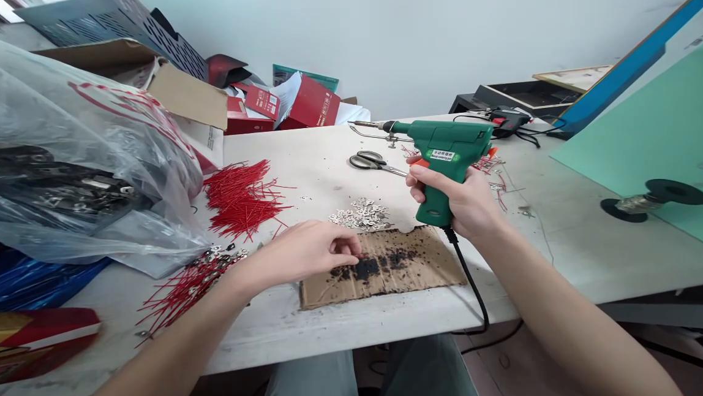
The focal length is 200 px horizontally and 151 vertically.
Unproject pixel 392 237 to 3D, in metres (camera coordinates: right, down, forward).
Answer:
(0.062, 0.079, 0.292)

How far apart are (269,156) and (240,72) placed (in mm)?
743

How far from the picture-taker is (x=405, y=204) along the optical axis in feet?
1.119

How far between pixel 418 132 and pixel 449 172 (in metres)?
0.072

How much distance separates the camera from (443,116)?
0.542 metres

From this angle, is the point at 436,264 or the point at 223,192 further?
the point at 223,192

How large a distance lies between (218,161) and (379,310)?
466 mm

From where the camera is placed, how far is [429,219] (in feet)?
0.785

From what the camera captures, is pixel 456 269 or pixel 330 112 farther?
pixel 330 112

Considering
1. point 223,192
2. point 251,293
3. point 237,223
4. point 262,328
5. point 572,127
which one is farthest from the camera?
point 572,127

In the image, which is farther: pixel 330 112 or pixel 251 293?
pixel 330 112

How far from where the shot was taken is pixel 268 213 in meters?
0.333

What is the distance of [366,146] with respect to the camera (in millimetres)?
476

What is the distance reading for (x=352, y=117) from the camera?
1051 millimetres

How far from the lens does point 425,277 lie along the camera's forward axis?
252mm

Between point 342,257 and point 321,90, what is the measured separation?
3.539ft

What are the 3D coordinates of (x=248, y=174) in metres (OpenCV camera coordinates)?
(-0.209, -0.065, 0.398)

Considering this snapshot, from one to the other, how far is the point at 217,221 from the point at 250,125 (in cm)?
71.5

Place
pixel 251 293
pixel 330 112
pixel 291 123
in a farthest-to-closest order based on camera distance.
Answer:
1. pixel 330 112
2. pixel 291 123
3. pixel 251 293

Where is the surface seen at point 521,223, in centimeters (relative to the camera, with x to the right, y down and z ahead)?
(27.5, 5.5, 31.9)

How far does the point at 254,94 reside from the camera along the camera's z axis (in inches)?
32.90

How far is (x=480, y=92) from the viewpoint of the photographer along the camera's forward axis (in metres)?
0.871

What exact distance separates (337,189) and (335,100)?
0.914 m
